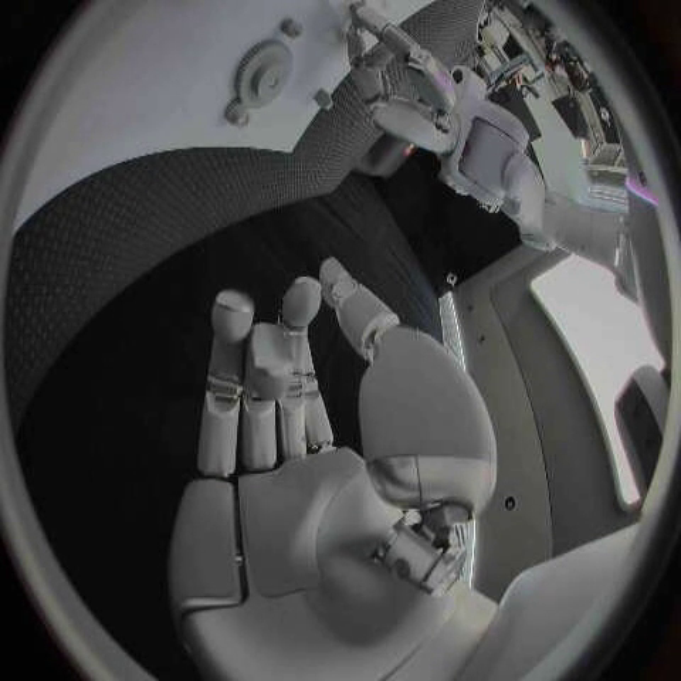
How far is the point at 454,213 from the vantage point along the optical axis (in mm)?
2264

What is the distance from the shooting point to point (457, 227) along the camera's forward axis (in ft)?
7.558

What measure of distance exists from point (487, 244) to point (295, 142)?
3.188 metres

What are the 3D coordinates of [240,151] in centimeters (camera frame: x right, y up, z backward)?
(-12.2, 19.5, -18.2)

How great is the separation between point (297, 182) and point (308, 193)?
136 millimetres

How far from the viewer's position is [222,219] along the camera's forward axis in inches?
10.56

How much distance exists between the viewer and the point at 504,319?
1813 millimetres

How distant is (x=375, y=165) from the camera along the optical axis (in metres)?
1.347

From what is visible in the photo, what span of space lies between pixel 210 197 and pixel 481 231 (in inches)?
129.82

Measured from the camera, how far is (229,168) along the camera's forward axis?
7.54 inches

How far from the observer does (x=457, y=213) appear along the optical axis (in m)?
2.244

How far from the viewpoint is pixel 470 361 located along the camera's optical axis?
2067mm

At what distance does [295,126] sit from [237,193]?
0.125m

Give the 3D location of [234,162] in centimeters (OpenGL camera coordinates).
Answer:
(-13.3, 18.9, -19.1)

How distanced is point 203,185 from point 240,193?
0.093 meters

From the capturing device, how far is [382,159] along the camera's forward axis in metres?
1.297

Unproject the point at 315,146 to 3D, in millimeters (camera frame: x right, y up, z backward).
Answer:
(-40, 320, -319)
